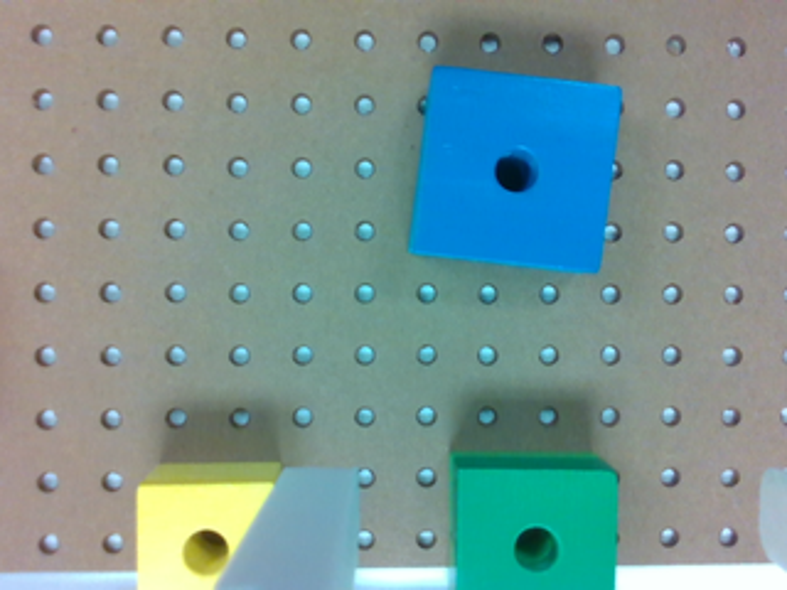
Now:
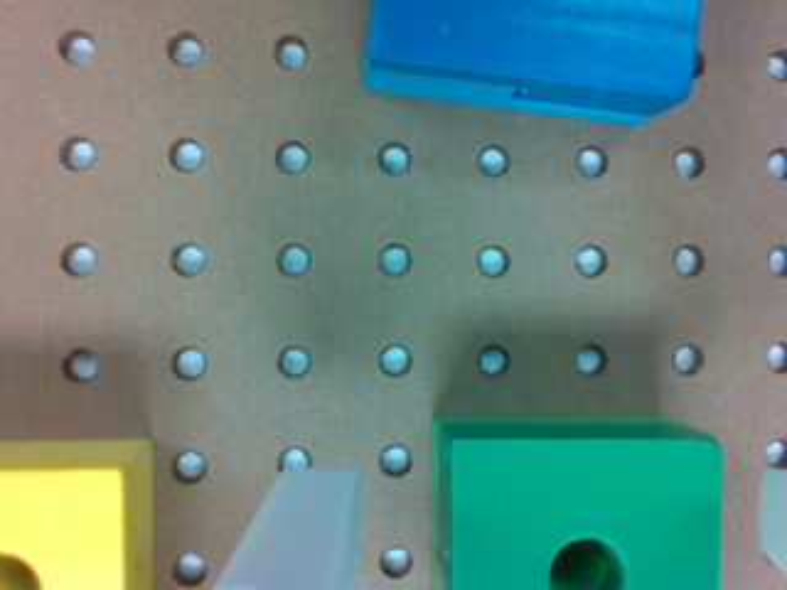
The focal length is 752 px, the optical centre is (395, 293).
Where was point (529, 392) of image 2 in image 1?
[509, 436]
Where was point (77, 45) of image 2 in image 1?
[238, 226]
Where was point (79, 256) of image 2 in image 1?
[239, 352]
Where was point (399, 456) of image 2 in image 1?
[428, 474]
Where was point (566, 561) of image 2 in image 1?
[528, 541]
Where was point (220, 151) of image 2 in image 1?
[322, 290]
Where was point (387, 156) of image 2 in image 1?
[422, 290]
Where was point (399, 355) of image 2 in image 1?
[429, 412]
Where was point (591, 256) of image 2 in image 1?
[549, 351]
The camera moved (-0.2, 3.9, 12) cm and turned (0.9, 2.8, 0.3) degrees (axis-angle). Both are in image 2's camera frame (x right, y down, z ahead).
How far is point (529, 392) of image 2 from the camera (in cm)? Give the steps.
Match in image 1: (509, 436)
Lens distortion: small
Without the rotation = (509, 436) rotated by (-0.9, -2.8, -0.3) degrees = (473, 447)
Disparity in x = 473 − 529 = -56 px
Pixels from centre = 473 − 395 = 78 px
Depth = (focal length × move right − pixels from centre × move ahead) / disparity = (752 × (-0.2) − 78 × 12) / (-56) = (-150.4 − 936) / (-56) = -1086.4 / (-56) = 19.4 cm
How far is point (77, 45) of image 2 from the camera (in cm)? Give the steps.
Match in image 1: (238, 226)
Lens distortion: small
Without the rotation = (238, 226) rotated by (-0.9, -2.8, -0.3) degrees = (199, 238)
Disparity in y = 238 − 45 = 193 px
Pixels from centre = 238 − 293 = -55 px
Depth = (focal length × move down − pixels from centre × move ahead) / disparity = (752 × 3.9 − (-55) × 12) / 193 = (2932.8 − (-660)) / 193 = 3592.8 / 193 = 18.6 cm
